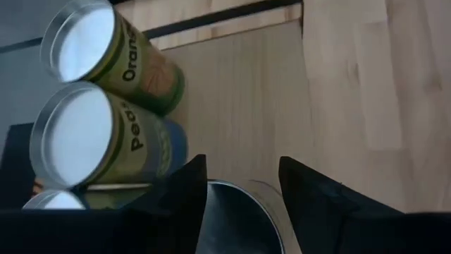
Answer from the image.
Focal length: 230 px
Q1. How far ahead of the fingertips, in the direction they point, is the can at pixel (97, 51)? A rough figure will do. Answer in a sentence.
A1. Along where the gripper points, the separation between its tips and the can at pixel (97, 51) is 6 cm.

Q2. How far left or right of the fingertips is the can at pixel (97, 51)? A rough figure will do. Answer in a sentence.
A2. Centering the tool tip on the can at pixel (97, 51) calls for a sideways translation of 9 cm to the left.

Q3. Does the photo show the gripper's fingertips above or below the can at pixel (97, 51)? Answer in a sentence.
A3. The gripper's fingertips appear below the can at pixel (97, 51) in the photo.

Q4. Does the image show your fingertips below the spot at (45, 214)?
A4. No.

